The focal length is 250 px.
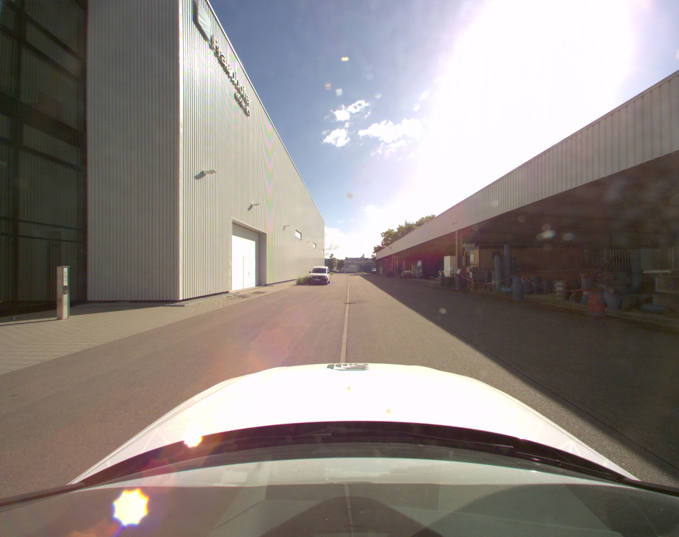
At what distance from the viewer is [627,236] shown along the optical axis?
19808 mm

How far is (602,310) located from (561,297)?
3374 mm

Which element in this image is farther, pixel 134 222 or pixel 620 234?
pixel 620 234

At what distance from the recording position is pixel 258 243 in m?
21.3

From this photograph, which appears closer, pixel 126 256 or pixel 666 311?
pixel 666 311

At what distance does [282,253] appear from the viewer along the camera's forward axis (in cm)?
2637

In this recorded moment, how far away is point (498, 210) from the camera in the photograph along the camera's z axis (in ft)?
40.8

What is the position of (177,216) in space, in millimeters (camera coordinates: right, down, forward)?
(-6802, -2026, 10337)

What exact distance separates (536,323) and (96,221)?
1592 centimetres

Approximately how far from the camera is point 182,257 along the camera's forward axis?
1058 centimetres

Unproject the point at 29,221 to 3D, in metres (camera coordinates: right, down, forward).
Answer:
(-12.91, -1.84, 10.43)

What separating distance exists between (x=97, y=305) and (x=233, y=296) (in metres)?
5.13

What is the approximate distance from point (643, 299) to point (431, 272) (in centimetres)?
2241

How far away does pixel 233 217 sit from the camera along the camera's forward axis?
15.1m

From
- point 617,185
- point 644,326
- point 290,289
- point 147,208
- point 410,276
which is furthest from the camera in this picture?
point 410,276

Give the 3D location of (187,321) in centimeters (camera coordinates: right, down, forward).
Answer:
(-439, 151, 711)

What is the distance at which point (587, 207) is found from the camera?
1565 cm

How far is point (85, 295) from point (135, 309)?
10.3 ft

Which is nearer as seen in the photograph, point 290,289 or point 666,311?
point 666,311

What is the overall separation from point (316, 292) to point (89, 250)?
10.8 metres

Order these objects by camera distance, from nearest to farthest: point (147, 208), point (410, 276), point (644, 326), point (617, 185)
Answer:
1. point (644, 326)
2. point (147, 208)
3. point (617, 185)
4. point (410, 276)

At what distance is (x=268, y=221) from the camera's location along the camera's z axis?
21.9 metres

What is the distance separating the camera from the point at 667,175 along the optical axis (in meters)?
10.5
